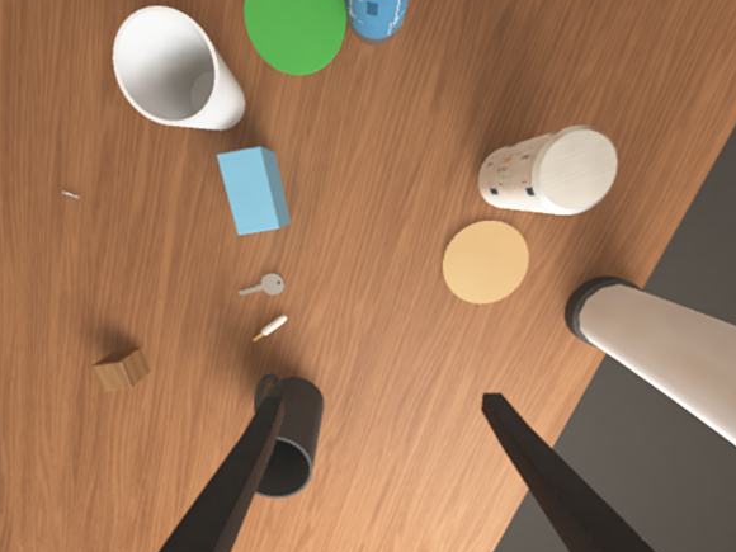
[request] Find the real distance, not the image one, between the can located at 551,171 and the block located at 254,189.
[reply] 26.2 centimetres.
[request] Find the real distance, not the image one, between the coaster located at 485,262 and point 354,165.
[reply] 19.4 centimetres.
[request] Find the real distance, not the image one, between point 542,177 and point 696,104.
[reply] 26.7 centimetres.
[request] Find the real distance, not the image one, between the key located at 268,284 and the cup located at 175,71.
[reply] 23.6 centimetres.
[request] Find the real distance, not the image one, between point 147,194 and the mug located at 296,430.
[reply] 32.0 centimetres.
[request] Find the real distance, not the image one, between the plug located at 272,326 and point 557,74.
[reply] 43.2 centimetres.
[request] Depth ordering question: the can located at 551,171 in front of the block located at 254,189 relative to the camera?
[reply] Yep.
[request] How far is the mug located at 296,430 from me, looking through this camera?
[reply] 33.4 centimetres.
